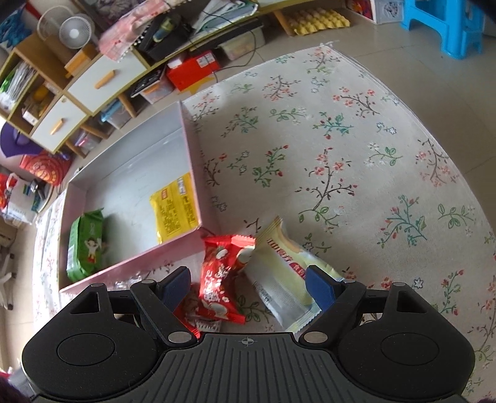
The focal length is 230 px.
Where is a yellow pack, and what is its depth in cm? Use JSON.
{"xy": [173, 205], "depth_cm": 23.1}
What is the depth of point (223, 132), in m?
0.279
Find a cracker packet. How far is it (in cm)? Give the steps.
Pixel: (276, 267)
Edges: (263, 301), (309, 252)
Apparent span = √((309 - 263)² + (301 - 252)²) = 67 px
Actual span ≈ 5.3 cm
Depth = focal length × actual span / apparent span = 230 × 5.3 / 67 = 18.2 cm
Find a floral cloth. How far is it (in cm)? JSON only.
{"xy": [303, 139], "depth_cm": 23.4}
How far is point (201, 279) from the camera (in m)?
0.186
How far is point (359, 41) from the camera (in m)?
0.704
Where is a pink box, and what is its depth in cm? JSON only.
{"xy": [161, 150], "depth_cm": 30.7}
